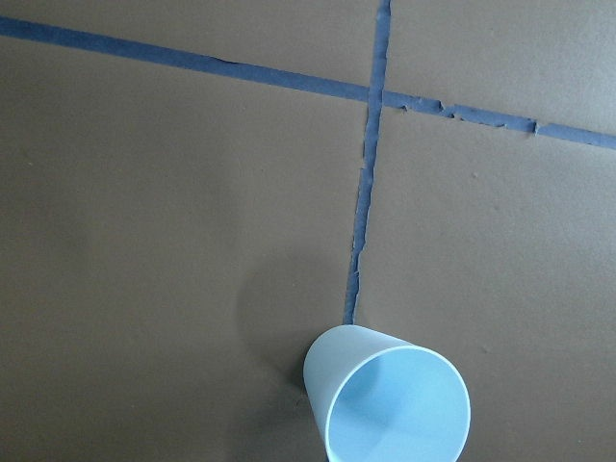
pixel (456, 448) z distance from camera ... 9.1 in
real distance pixel (425, 34) to pixel (339, 224) ... 5.5 in
3D distance between pixel (137, 165) and pixel (295, 208) ... 3.8 in
proximity winner pixel (137, 165) vs pixel (537, 392) ... pixel (137, 165)
pixel (298, 299) z-depth ... 11.4 in
pixel (339, 224) depth estimate ... 11.5 in
